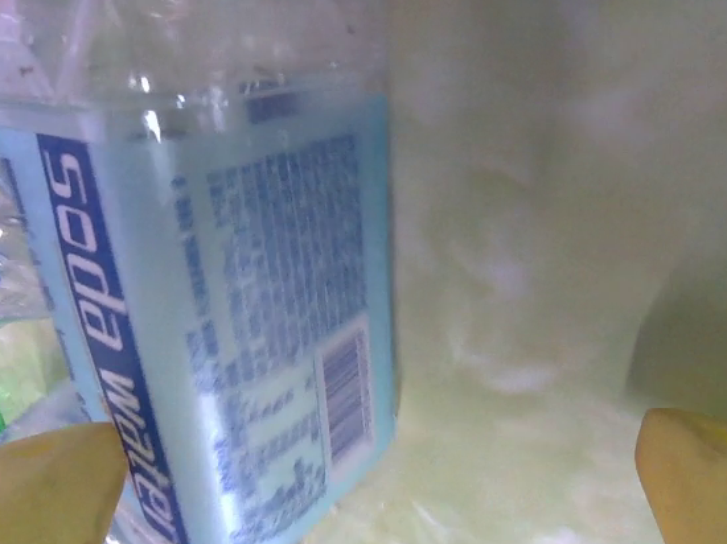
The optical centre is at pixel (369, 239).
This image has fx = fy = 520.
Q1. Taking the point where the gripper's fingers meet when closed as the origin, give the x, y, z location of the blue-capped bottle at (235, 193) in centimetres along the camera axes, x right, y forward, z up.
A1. (-2.2, -1.4, 4.4)

